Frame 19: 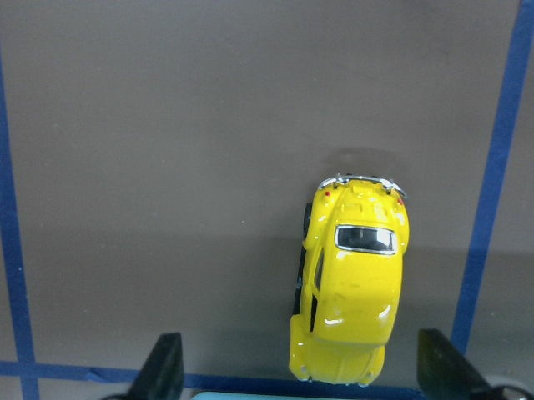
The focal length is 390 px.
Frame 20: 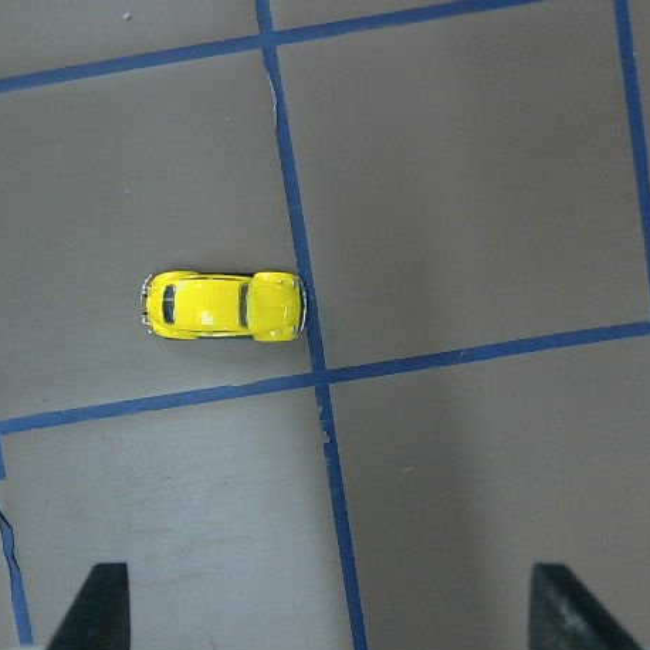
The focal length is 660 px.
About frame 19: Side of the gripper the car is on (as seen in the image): right
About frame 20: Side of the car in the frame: left.
